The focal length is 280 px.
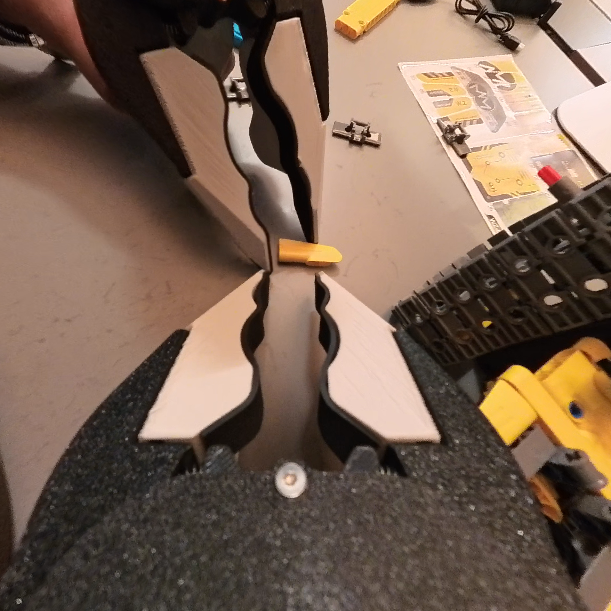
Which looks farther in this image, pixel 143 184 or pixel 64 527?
pixel 143 184

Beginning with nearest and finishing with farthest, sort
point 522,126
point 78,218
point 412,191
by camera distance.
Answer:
point 78,218, point 412,191, point 522,126

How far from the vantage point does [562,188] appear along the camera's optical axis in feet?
0.35

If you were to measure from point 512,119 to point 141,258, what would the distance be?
32.2cm

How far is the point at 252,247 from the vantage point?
149mm

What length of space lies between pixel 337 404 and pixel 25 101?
0.27 meters

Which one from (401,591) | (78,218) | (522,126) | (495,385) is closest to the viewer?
(401,591)

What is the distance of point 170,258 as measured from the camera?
0.530 ft

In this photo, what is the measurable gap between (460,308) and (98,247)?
192mm

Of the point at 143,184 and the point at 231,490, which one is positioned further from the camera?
the point at 143,184

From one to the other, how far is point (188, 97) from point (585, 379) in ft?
0.57

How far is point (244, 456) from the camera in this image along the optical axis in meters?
0.14

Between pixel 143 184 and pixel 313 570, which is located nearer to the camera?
pixel 313 570

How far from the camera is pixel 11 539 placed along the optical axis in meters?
0.11

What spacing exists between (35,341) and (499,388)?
204 millimetres

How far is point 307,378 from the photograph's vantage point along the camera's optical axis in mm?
155

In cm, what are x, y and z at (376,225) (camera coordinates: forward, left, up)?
(19.3, -4.8, 5.6)

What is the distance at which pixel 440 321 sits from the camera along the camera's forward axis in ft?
0.44

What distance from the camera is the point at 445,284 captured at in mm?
128

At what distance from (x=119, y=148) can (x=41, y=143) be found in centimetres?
4.5

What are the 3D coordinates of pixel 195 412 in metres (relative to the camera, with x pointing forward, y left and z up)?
(0.068, 0.027, -0.026)

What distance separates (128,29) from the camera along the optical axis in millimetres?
91

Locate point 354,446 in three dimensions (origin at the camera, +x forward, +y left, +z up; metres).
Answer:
(0.072, -0.012, -0.036)
